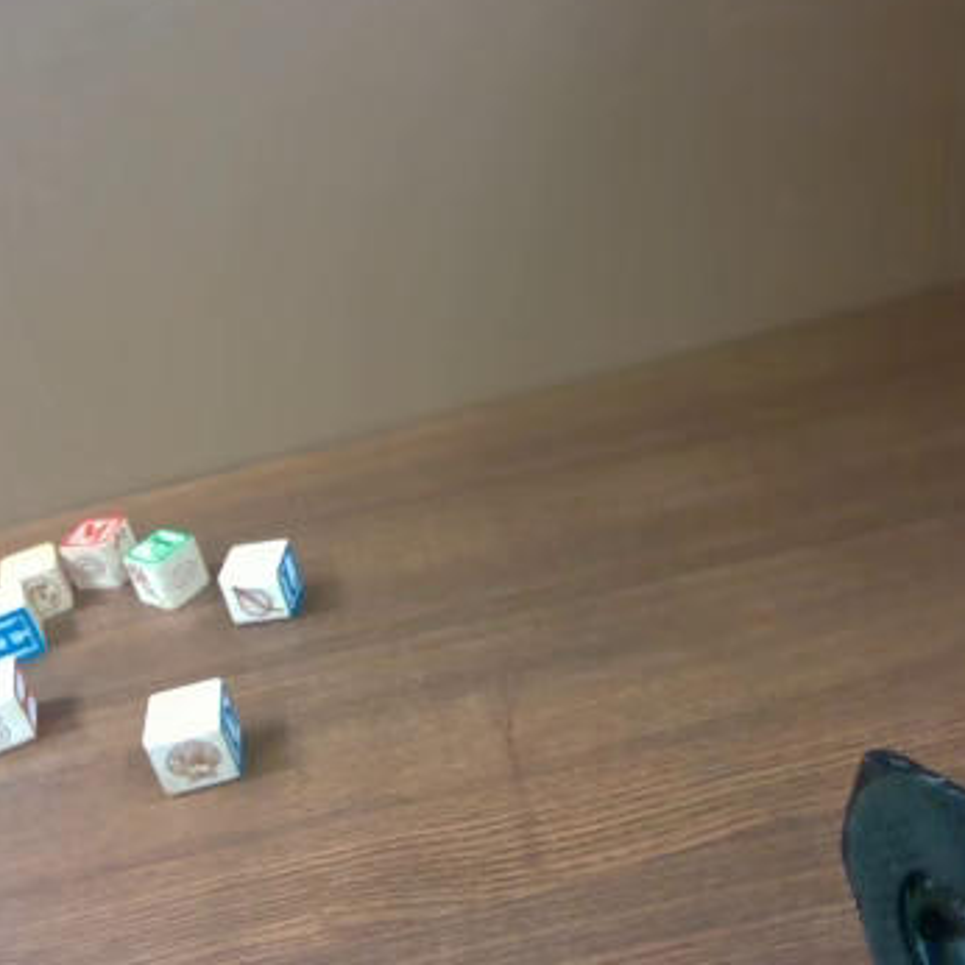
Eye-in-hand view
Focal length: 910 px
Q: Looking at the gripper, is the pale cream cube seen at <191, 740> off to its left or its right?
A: For the pale cream cube seen at <191, 740>, it's left.
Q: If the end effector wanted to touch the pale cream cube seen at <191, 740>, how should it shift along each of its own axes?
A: The hand-frame displacement from the fingertips to the pale cream cube seen at <191, 740> is 0.085 m to the left, 0.171 m down and 0.199 m forward.
